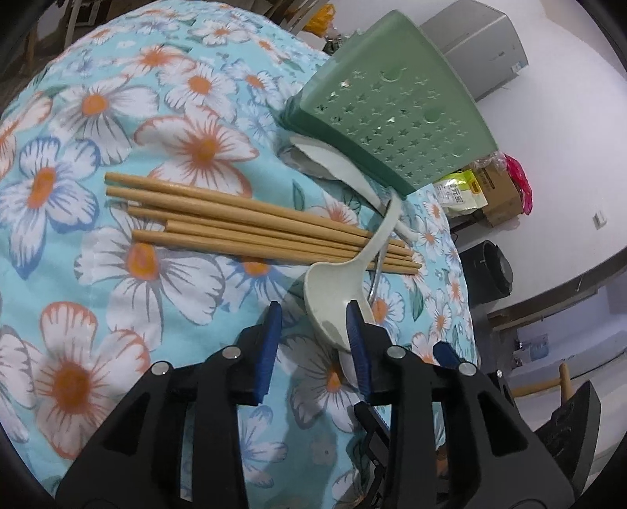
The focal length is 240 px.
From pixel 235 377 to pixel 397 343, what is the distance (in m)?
0.141

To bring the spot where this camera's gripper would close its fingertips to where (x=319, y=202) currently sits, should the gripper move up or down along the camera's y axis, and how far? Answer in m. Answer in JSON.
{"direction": "up", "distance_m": 0.066}

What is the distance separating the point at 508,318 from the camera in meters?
1.600

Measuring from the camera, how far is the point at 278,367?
10.5 centimetres

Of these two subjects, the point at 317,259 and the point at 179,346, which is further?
the point at 317,259

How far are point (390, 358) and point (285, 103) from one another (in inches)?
8.68

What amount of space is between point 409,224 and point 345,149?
11.5 centimetres

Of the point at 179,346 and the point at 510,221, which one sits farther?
the point at 510,221

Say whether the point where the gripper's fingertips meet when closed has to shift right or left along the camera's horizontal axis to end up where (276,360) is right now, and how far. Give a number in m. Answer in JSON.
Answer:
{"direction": "left", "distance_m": 0.019}

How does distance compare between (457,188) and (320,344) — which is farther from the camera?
(457,188)

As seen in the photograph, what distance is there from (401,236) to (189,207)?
7.82 inches

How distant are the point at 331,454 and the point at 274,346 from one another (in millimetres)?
78

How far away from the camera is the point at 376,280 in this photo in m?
0.172

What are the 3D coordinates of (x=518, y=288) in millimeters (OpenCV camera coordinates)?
(1384, 269, 1194)

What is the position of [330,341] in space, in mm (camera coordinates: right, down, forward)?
(8, 48, 120)

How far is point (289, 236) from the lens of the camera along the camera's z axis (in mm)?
136

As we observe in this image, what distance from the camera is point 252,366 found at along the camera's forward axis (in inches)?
2.88

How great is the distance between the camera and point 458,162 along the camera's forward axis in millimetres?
220

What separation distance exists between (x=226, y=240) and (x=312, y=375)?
82 mm

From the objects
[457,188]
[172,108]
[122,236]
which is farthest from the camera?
[457,188]

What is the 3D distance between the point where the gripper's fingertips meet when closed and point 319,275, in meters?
0.021

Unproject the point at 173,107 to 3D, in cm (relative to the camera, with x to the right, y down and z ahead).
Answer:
(-7.9, -7.9, 9.9)

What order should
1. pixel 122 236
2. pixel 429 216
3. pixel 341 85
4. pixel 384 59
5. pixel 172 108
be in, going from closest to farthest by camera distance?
pixel 122 236 < pixel 172 108 < pixel 384 59 < pixel 341 85 < pixel 429 216

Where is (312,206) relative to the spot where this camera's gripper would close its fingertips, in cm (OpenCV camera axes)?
(-0.2, -6.3, 2.6)

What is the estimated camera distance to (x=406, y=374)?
0.067 m

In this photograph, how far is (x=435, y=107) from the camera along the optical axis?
16.4 centimetres

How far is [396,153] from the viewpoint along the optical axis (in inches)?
8.81
